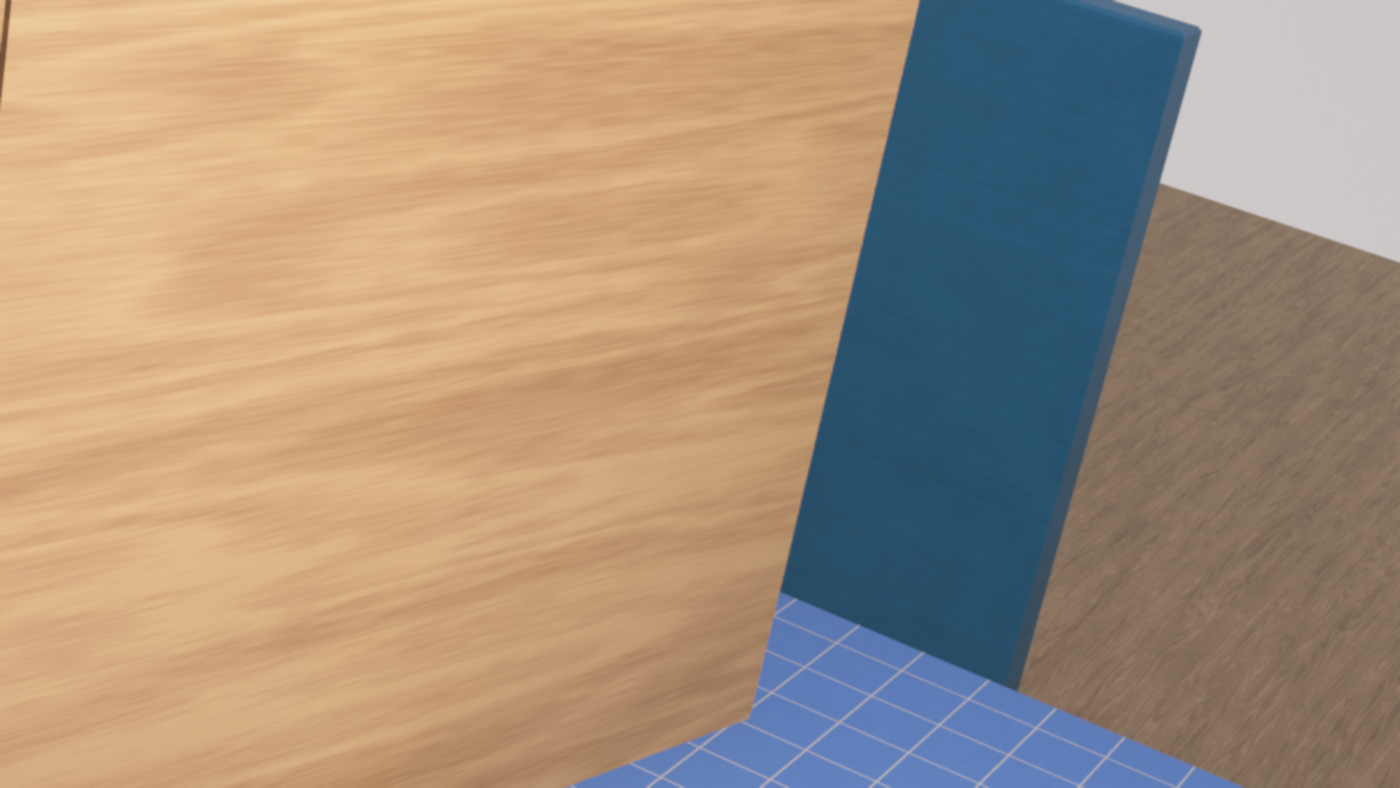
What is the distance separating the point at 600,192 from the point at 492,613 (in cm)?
20.7

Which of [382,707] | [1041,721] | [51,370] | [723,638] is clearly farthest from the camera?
[1041,721]

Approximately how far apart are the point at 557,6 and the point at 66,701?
1.124ft

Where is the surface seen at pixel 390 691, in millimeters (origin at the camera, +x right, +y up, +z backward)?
(-139, -134, -1160)

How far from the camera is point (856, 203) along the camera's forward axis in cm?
127.9

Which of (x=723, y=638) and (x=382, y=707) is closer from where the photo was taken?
(x=382, y=707)

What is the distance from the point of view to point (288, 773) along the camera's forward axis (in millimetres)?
1130

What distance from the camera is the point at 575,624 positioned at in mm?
1244

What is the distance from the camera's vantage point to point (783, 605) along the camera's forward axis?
1.534 m

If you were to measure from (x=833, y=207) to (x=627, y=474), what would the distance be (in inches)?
6.63

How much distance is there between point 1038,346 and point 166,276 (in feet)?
5.063

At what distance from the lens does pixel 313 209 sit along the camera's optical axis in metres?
1.006

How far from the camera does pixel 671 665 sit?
1320 millimetres

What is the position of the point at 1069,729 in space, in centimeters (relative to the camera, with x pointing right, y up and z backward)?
(20.9, -19.0, -146.0)

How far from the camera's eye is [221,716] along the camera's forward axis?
42.64 inches

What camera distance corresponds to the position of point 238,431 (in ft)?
3.360

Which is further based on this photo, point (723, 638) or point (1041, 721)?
point (1041, 721)

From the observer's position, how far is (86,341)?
3.110ft

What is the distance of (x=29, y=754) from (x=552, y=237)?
0.308m

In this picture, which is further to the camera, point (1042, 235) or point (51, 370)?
point (1042, 235)

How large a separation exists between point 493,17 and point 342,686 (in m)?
0.305

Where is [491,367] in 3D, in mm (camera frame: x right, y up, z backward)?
(-91, 12, -1123)

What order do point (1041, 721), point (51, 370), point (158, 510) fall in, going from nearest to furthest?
1. point (51, 370)
2. point (158, 510)
3. point (1041, 721)
